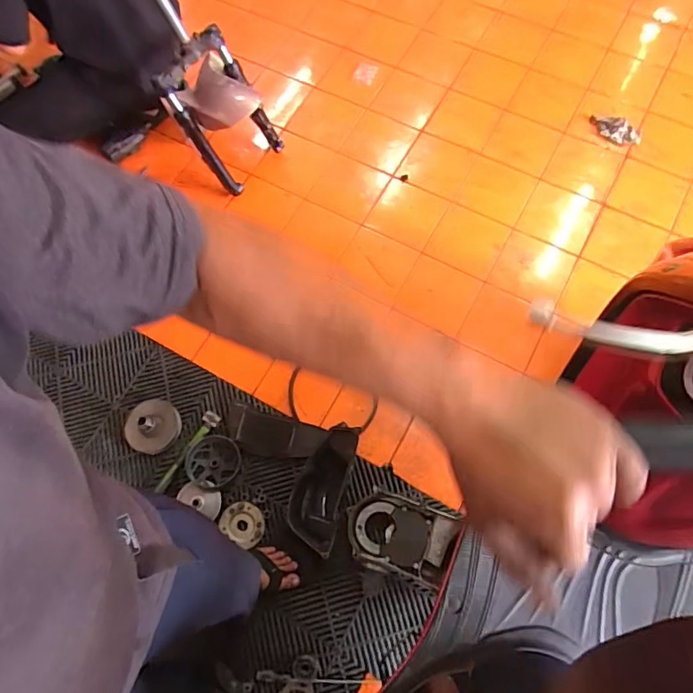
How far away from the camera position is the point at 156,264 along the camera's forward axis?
11.22 inches

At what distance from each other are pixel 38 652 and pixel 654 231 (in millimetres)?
1683

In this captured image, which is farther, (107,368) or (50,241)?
(107,368)

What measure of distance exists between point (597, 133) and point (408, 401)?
1655mm

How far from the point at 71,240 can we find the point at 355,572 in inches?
42.39

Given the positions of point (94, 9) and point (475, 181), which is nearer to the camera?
point (94, 9)

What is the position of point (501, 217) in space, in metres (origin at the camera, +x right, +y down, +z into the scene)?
(0.467, -0.388, 1.507)

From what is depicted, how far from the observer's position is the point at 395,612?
113.8 centimetres

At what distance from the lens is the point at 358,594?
1.143m

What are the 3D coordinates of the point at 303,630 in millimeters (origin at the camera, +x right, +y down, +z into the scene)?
(-98, 643, 1135)

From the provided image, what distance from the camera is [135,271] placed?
0.279 m

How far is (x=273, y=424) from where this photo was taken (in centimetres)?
127.9

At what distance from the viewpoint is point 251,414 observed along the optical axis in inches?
51.04

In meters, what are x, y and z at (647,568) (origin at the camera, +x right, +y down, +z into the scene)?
(0.545, 0.401, 0.906)

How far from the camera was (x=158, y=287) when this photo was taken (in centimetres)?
29.0

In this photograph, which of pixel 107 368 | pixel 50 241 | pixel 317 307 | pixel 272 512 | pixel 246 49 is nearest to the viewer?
pixel 50 241

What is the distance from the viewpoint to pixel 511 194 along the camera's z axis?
5.033 feet

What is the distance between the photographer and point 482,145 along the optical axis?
1.619 meters

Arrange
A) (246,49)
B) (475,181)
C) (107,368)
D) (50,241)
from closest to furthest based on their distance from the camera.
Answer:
(50,241), (107,368), (475,181), (246,49)

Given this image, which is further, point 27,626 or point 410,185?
point 410,185

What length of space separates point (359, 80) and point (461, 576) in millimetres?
1520

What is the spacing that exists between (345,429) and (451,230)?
698mm

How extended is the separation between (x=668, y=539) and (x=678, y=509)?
0.262 ft
